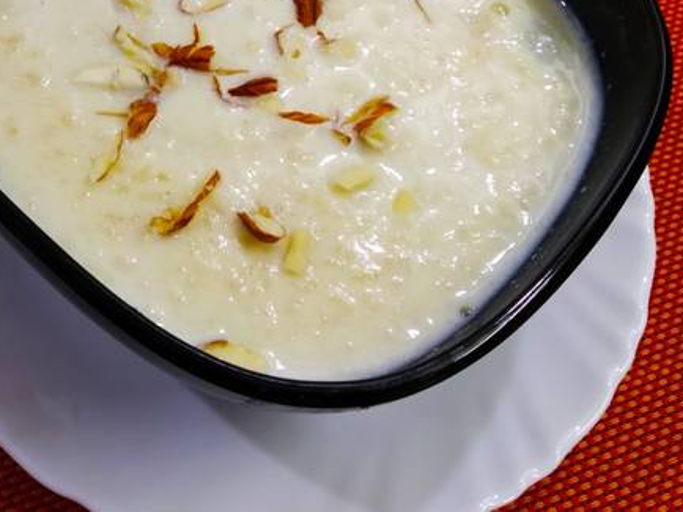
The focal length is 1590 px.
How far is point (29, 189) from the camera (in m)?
0.260
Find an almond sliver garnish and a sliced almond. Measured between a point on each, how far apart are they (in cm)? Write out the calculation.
Almond sliver garnish: at (184, 215), depth ≈ 25.6 cm
Sliced almond: at (114, 77), depth ≈ 27.0 cm
Gap across the image ≈ 2.5 cm
Depth gap = 27.0 − 25.6 = 1.4 cm
Total distance = √(gap across the image² + depth gap²) = √(2.5² + 1.4²) = 2.9 cm
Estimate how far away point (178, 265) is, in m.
0.253
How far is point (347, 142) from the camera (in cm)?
26.6
